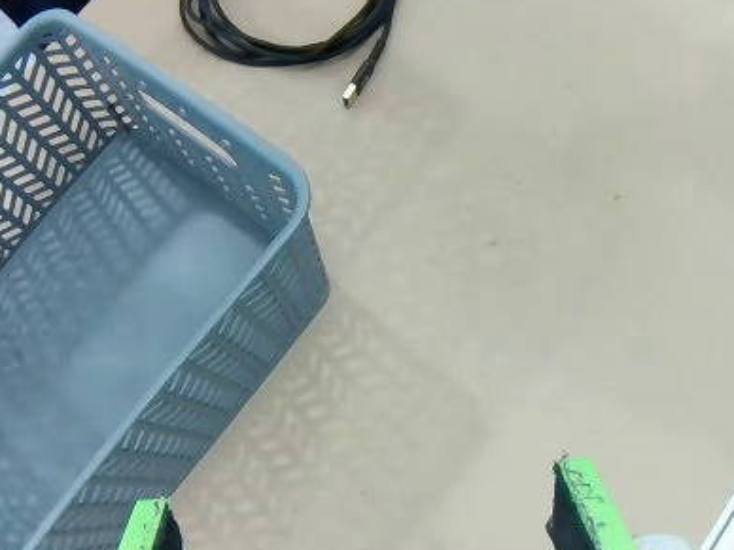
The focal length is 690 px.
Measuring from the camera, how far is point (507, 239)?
1.357 feet

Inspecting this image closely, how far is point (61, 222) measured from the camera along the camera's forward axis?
451 millimetres

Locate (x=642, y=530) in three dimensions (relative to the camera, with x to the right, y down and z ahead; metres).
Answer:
(0.158, 0.146, 0.352)

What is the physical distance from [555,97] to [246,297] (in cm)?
25.7

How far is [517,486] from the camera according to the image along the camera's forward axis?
369 millimetres

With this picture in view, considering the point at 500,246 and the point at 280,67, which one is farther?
the point at 280,67

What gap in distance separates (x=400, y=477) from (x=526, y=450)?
2.91 inches

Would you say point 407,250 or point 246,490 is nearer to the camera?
point 246,490

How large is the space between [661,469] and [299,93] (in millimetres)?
337

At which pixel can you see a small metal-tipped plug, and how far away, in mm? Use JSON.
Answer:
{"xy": [358, 85], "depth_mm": 446}

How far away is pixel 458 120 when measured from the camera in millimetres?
441

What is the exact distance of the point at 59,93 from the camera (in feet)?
1.31

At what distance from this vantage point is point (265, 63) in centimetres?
46.6

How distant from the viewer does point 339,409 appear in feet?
1.29

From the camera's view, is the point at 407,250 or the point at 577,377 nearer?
the point at 577,377

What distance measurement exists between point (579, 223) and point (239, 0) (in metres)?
0.30

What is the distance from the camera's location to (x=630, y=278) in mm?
397

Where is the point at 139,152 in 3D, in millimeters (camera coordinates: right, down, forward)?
(-160, -87, 459)
